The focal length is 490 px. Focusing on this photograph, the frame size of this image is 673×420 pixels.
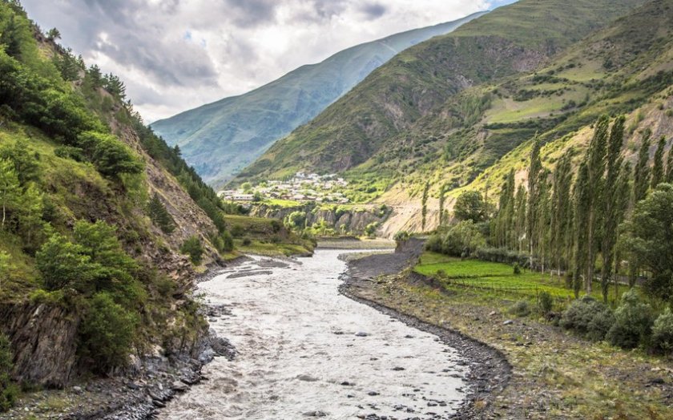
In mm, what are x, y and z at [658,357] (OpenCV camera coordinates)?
(21116, 9703, 31859)

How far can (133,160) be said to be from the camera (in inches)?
1666

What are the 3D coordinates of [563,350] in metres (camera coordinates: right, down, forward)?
(16.99, 10.52, 36.31)

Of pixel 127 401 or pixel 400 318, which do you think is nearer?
pixel 127 401

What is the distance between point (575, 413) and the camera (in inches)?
938

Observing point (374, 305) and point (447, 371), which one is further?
point (374, 305)

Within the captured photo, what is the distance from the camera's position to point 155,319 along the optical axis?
32.4 metres

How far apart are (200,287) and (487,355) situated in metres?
45.8

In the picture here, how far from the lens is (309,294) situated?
70625 mm

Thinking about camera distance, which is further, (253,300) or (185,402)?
(253,300)

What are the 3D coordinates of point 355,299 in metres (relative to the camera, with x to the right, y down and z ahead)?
(2.63, 12.48, 67.81)

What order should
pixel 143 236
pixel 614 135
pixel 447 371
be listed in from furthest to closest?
pixel 614 135 > pixel 143 236 > pixel 447 371

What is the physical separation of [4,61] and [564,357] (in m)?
51.7

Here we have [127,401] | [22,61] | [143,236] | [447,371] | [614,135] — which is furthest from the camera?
[22,61]

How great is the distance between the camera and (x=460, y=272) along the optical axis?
77250 mm

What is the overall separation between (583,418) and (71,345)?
81.9 ft

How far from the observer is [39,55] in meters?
71.1

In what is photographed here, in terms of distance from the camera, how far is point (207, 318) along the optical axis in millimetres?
47438

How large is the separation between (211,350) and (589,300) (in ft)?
108

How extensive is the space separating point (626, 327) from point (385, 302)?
32561mm

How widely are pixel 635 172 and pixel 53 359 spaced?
71368 millimetres

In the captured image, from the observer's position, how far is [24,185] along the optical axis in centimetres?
2923

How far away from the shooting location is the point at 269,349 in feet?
128
